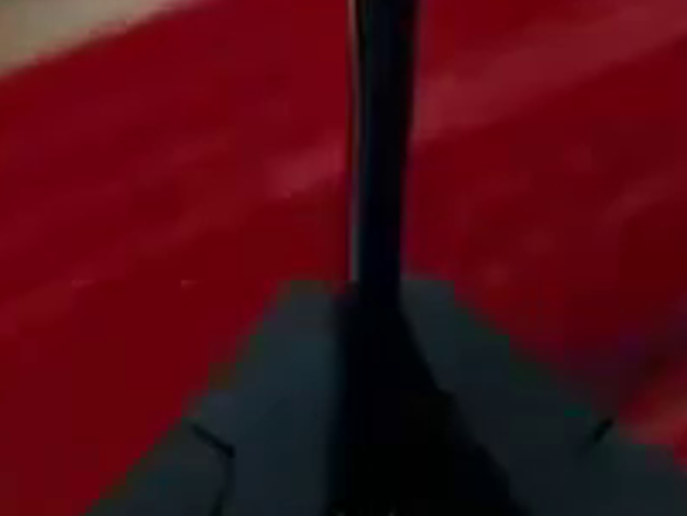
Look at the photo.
Estimate depth: the surface at (507, 428). (Unit: centimeters)
Roughly 7.5 centimeters.

depth from camera for the surface at (11, 247)
(Unit: centimeters)
Roughly 32.9 centimeters.

Which one is farther, camera-wise: the surface at (507, 46) or the surface at (203, 141)?
The surface at (507, 46).

Can you tell me which is farther away, the surface at (111, 234) or the surface at (575, 49)?
The surface at (111, 234).

What is the true 3D distance from the surface at (203, 141) to the surface at (575, 49)? (Unit: centimeters)
Roughly 12.4 centimeters.

From this vantage point, how far off is the surface at (285, 230)? (Unit: centimeters)
Roughly 26.4 centimeters.

